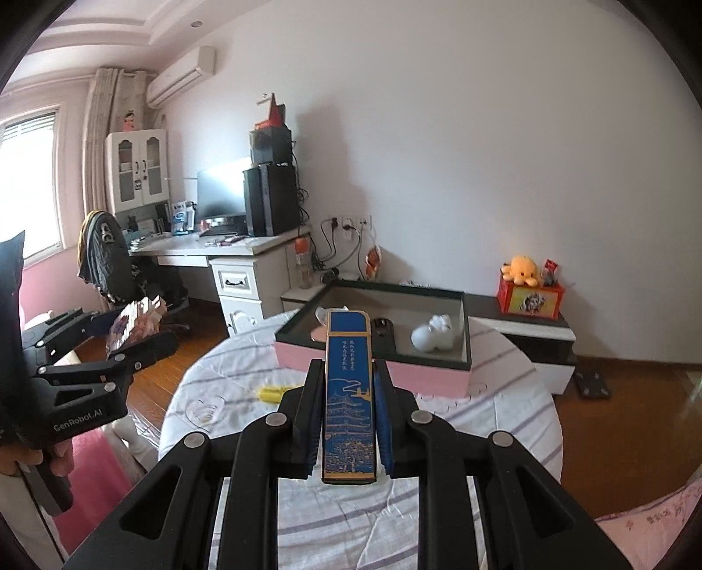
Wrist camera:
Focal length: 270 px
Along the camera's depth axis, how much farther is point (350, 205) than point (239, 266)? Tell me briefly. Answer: 262 mm farther.
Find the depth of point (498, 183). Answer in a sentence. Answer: Its depth is about 1096 mm.
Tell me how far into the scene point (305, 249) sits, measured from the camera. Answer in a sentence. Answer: I'd say 1324 mm.
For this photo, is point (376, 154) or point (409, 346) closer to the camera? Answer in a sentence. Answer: Point (409, 346) is nearer.
